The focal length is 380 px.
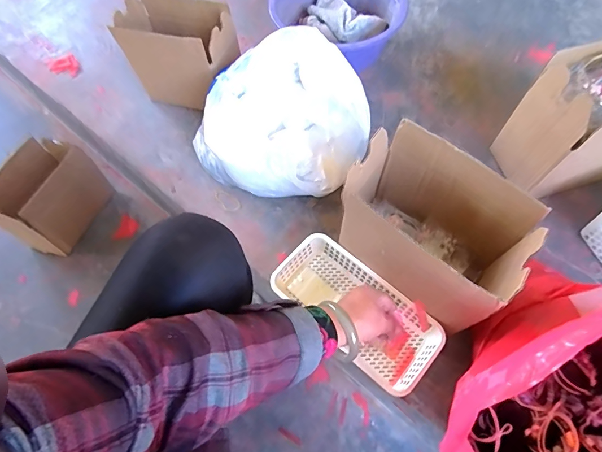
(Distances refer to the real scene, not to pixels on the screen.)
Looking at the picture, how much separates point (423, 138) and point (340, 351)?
301mm

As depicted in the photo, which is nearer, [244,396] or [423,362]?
[244,396]

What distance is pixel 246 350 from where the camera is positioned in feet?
1.176

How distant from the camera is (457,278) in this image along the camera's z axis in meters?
0.441

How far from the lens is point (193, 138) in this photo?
2.571 ft

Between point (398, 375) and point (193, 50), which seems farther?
point (193, 50)

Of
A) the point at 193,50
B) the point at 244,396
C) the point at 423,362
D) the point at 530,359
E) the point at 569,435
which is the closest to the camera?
the point at 244,396

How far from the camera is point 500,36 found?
0.914 m

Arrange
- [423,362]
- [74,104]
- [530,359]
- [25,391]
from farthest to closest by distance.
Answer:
1. [74,104]
2. [423,362]
3. [530,359]
4. [25,391]

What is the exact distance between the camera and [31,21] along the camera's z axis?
39.05 inches

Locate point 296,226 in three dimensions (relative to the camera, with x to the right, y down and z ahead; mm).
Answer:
(-8, 2, 710)

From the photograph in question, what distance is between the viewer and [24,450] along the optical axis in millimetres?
194

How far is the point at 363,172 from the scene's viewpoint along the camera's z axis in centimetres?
53.7

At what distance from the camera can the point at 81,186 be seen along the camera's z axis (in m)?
0.834

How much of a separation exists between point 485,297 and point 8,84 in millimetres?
1374

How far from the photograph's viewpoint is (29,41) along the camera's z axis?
3.167ft

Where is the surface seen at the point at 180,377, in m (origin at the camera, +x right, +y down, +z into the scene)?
(-0.099, 0.125, 0.317)

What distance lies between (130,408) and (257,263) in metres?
0.434

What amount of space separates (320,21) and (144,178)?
0.526 metres

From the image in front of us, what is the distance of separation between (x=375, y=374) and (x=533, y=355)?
0.257 meters

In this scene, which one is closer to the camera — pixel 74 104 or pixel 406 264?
pixel 406 264

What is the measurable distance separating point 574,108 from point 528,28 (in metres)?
0.508

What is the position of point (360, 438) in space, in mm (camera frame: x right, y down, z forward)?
(111, 400, 721)
